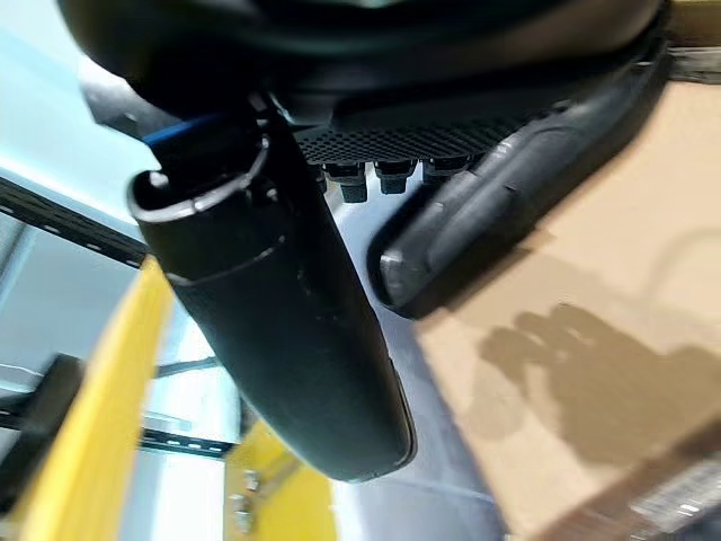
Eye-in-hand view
Which is the closer of the two, the spot at pixel x=331, y=392 or the spot at pixel x=541, y=349?
spot at pixel x=331, y=392

Which is the closer of the two, the spot at pixel x=544, y=51 or the spot at pixel x=640, y=311?
spot at pixel x=544, y=51

Which is the closer of the two, the spot at pixel x=703, y=200 or the spot at pixel x=655, y=135?
spot at pixel x=703, y=200

